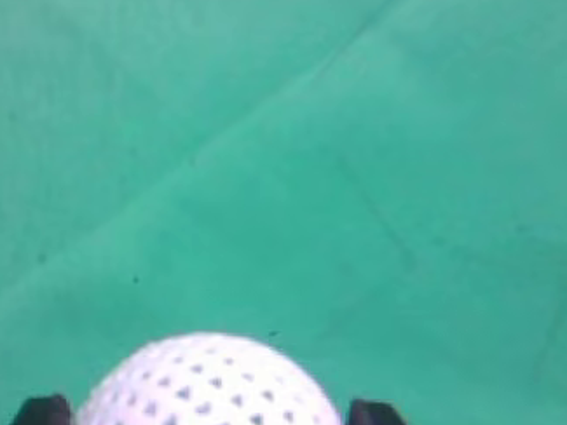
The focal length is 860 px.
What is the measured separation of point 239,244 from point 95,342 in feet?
0.118

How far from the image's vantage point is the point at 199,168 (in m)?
0.176

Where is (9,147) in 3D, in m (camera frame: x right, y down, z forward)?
(-0.054, -0.013, 0.165)

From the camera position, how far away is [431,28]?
0.620 ft

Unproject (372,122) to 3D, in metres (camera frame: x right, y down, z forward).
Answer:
(0.019, -0.019, 0.186)

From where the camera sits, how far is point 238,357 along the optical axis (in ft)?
0.367

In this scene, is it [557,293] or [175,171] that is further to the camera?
[557,293]

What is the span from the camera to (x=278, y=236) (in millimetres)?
181

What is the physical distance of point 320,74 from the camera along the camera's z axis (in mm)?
182

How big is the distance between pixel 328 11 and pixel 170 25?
0.034 meters

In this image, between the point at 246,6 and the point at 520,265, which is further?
the point at 520,265

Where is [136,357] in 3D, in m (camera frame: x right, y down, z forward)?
(-0.020, 0.020, 0.114)

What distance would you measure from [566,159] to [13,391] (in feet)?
0.427

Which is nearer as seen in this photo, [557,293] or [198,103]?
[198,103]

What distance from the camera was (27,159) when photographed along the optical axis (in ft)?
0.544

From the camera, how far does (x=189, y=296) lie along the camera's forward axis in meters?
0.177

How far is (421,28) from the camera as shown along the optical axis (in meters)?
0.188

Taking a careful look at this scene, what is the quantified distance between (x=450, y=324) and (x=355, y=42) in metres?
0.065

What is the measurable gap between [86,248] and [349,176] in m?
0.058

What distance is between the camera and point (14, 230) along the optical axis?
0.166 m

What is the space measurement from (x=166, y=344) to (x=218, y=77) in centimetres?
7.6
